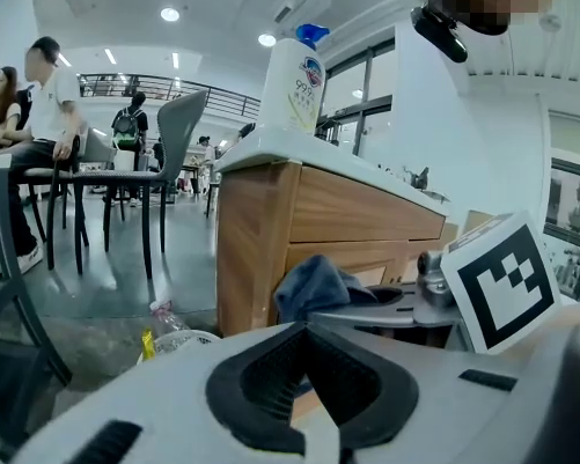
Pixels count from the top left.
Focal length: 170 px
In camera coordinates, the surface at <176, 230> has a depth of 135.1 centimetres.
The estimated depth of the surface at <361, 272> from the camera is 25.5 centimetres.
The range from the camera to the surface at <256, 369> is 6.3 centimetres.
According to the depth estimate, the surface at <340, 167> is 17.0 centimetres from the camera.
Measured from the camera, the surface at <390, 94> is 256.5 centimetres away.
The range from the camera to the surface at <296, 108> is 18.1 centimetres.
